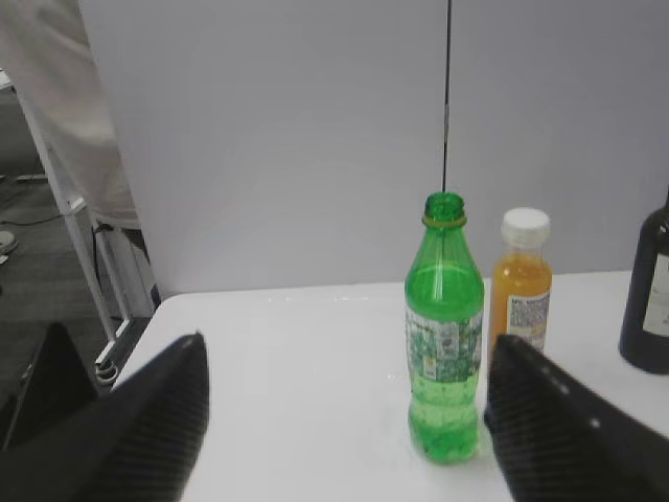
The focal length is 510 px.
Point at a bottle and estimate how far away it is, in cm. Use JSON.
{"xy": [446, 335], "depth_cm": 38.4}
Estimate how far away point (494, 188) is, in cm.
63.3
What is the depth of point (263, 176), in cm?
63.3
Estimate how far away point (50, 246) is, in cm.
230.4
